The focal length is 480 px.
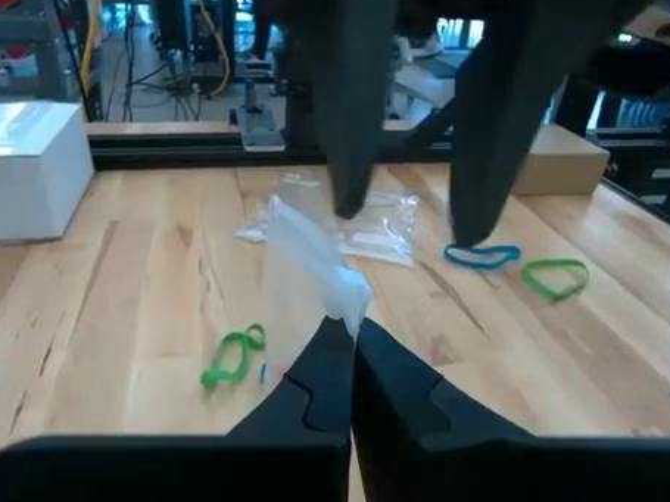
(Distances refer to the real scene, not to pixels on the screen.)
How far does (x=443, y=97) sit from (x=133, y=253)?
426mm

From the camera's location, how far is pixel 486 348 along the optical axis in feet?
1.121

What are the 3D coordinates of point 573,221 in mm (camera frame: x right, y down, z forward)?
(254, -31, 525)

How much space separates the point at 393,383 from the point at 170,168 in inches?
21.53

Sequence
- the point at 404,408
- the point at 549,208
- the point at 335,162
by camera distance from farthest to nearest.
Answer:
1. the point at 549,208
2. the point at 335,162
3. the point at 404,408

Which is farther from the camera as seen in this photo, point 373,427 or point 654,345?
point 654,345

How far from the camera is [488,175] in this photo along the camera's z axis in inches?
4.24

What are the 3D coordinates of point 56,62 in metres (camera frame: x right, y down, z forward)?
(-1.078, -0.730, 1.784)

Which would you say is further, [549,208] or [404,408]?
[549,208]

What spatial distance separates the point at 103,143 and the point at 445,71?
1.429 ft

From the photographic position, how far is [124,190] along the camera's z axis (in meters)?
0.507

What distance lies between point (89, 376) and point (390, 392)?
0.275 meters

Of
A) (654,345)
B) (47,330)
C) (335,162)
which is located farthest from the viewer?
(654,345)

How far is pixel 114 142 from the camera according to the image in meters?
0.574

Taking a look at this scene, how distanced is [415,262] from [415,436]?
0.376 metres

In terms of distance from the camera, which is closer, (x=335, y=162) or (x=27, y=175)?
(x=335, y=162)

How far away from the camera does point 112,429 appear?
10.07 inches

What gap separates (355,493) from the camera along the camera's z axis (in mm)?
237

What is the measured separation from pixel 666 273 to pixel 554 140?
214 mm

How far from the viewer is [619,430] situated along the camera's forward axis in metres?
0.288

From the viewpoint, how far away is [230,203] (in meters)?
0.499

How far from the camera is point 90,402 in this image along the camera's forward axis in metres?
0.269

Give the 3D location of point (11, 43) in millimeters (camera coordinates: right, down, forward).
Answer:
(-1240, -795, 1750)
